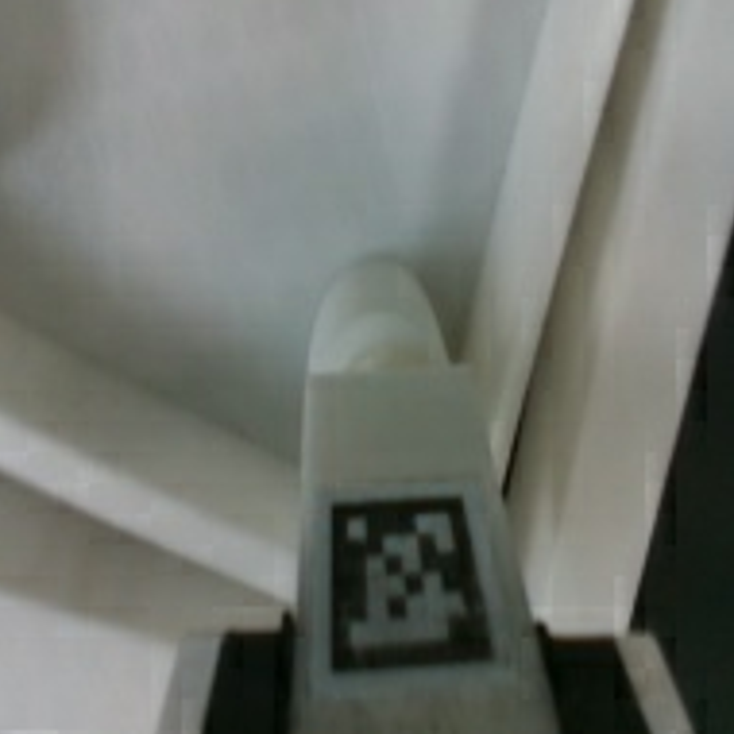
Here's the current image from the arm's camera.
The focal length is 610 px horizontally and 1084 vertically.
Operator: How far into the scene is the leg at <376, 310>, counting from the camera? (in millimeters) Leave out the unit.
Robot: 118
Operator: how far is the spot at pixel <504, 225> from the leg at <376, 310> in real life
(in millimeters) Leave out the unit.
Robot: 40
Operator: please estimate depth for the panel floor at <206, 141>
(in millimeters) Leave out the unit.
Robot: 137
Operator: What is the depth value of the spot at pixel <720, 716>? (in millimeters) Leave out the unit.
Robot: 176
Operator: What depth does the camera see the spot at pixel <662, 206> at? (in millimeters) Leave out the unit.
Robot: 119
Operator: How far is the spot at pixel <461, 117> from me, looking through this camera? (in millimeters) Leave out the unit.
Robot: 139
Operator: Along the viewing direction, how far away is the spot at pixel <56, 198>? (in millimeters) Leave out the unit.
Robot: 137
